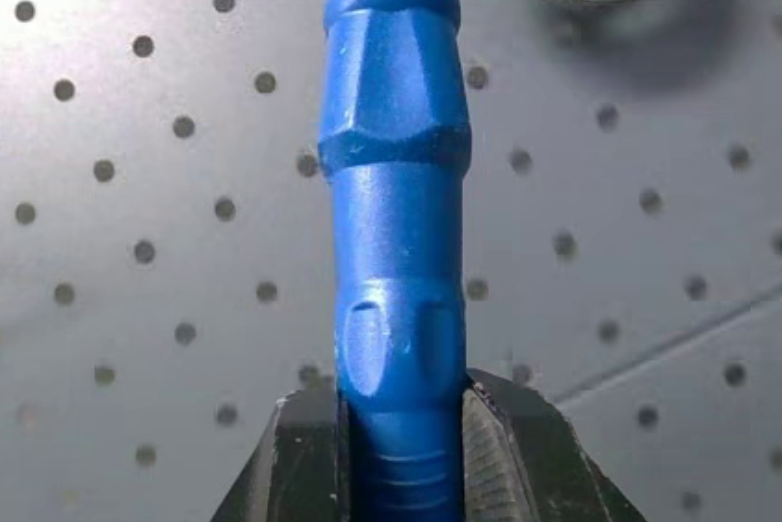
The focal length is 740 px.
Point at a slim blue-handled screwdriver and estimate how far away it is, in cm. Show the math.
Pixel: (394, 136)
Edges: (337, 356), (463, 356)
Apparent size = 463 - 337 = 126 px
Physical size: about 1.7 cm
Depth = focal length * physical size / apparent size = 740 * 1.7 / 126 = 10.0 cm
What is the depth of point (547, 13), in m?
0.20
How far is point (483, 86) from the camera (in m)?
0.20
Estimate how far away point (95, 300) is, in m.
0.20
